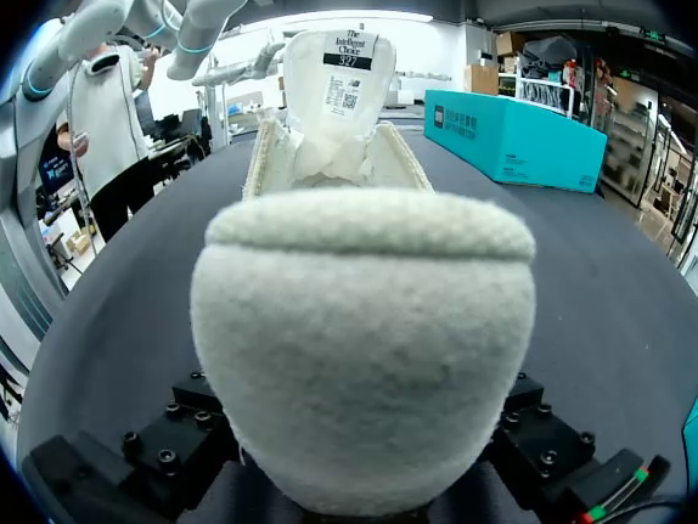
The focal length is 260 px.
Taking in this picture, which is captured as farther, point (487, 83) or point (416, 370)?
point (487, 83)

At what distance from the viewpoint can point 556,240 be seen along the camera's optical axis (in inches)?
8.55

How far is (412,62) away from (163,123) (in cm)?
451.4

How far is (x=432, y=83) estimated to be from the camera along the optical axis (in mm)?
3168

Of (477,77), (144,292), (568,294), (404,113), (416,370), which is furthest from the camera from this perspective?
(477,77)

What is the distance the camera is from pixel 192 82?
119.1cm

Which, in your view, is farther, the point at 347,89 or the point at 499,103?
the point at 499,103

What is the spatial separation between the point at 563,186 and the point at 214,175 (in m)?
0.70

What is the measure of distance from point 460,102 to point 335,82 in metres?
0.40

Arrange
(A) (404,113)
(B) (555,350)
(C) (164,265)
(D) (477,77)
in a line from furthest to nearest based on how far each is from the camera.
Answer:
1. (D) (477,77)
2. (A) (404,113)
3. (C) (164,265)
4. (B) (555,350)

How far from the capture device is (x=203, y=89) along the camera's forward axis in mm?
1374

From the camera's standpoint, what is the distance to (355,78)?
126 mm

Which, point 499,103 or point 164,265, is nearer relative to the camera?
point 164,265

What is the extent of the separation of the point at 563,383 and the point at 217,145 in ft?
7.93

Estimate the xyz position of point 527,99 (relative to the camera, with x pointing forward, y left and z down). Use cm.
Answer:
(239.9, -247.6, -234.7)

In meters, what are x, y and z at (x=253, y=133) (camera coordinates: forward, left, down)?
(1.054, 0.461, -0.618)

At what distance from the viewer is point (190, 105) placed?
10.572ft

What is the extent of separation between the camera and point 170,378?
0.406 feet

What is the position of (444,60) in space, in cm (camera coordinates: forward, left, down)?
(323.9, -163.0, -360.2)

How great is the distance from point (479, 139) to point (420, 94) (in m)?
4.03

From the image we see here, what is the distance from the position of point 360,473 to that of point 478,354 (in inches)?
1.56

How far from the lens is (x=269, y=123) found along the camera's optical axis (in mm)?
91

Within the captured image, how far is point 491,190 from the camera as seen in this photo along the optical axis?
12.58 inches
